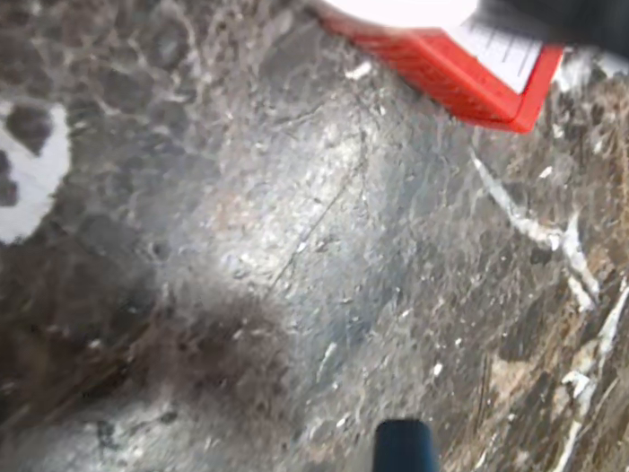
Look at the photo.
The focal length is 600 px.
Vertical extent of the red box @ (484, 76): 2.1 centimetres
